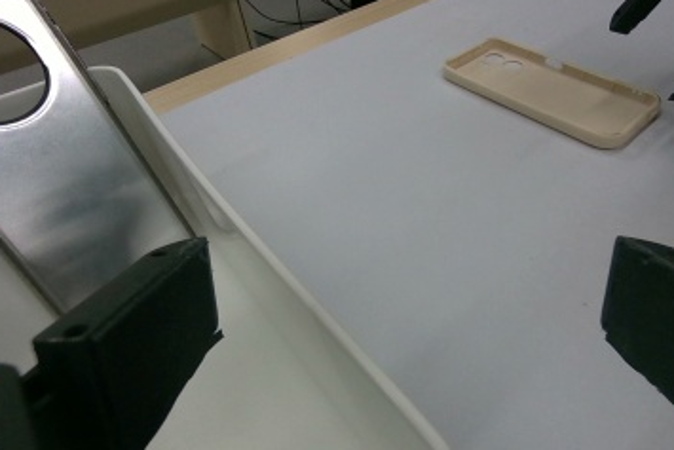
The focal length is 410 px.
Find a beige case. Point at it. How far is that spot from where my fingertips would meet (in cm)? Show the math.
Where the fingertips would meet: pixel (410, 249), depth ≈ 11.4 cm
Beige case: pixel (583, 103), depth ≈ 34.4 cm
Forward = object depth - fingertip depth = 34.4 - 11.4 = 23.0 cm
Right of the fingertips ≈ 16.5 cm
Down from the fingertips ≈ -10.8 cm
Total distance = √(forward² + right² + down²) = √(23.0² + 16.5² + (-10.8)²) = 30.3 cm
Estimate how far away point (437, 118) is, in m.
0.343
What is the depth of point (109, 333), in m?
0.059
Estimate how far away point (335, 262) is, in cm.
24.8
